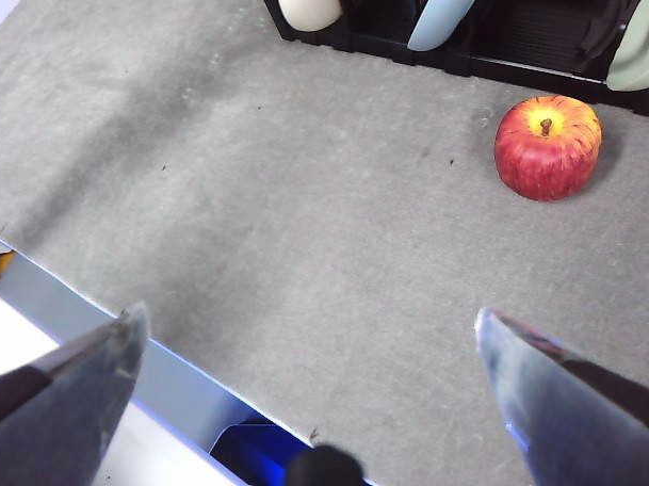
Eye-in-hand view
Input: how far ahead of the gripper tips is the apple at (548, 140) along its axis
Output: 8.3 inches
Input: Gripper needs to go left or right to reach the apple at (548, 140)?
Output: right
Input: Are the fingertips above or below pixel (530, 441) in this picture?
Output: above
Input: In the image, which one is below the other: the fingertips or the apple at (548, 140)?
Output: the fingertips
